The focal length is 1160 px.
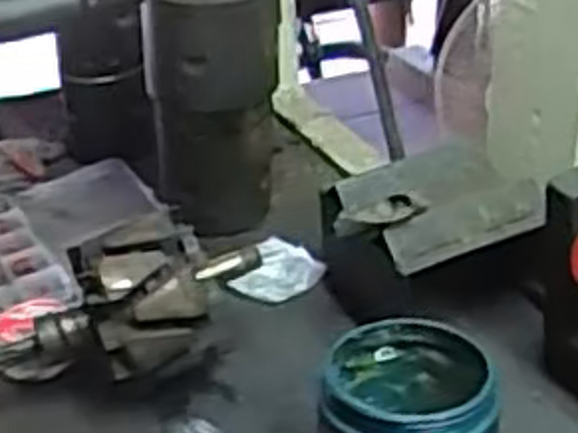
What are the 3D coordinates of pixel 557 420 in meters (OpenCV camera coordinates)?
(0.164, 0.125, 0.718)

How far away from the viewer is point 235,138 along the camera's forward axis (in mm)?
872

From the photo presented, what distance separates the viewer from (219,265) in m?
0.748

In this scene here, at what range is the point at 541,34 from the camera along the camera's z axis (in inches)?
38.31

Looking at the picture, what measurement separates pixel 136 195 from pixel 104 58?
7.10 inches

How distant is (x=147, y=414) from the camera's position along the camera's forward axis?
73.6cm

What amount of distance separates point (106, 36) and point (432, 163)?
374 millimetres

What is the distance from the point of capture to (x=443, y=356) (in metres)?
0.642

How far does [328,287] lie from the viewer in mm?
846

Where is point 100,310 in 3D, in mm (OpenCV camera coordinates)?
(-114, 57, 692)

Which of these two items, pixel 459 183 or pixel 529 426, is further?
pixel 459 183

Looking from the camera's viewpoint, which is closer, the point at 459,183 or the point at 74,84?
the point at 459,183

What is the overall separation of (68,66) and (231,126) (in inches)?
10.94

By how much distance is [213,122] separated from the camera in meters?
0.855

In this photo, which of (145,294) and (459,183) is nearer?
(145,294)

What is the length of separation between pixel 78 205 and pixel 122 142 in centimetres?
11.3

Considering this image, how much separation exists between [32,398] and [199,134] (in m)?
0.236

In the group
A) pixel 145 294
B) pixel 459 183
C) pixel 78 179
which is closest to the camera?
pixel 145 294

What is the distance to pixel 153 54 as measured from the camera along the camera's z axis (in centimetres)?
76.1

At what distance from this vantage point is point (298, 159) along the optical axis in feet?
3.386

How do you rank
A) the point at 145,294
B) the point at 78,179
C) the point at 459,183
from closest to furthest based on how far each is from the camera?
the point at 145,294, the point at 459,183, the point at 78,179

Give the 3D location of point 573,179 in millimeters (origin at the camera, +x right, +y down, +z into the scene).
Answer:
(161, -21, 669)

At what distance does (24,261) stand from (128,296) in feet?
0.660
